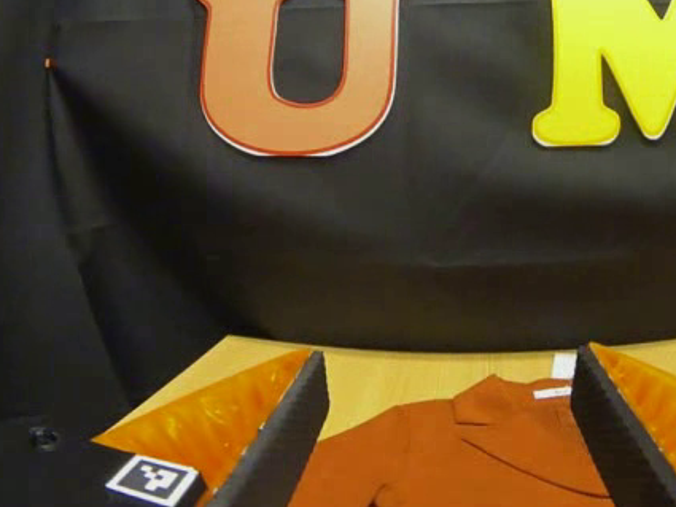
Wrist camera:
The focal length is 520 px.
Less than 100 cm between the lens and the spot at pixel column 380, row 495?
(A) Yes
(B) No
A
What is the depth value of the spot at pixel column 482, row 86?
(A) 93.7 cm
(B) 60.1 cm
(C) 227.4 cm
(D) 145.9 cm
B
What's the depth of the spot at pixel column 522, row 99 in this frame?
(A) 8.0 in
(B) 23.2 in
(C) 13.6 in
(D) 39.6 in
B
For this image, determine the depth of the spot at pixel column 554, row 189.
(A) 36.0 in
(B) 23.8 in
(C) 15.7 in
B
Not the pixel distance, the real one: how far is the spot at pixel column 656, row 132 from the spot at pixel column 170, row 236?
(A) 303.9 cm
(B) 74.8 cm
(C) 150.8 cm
B
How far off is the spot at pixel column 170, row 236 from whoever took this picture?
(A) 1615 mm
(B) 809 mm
B
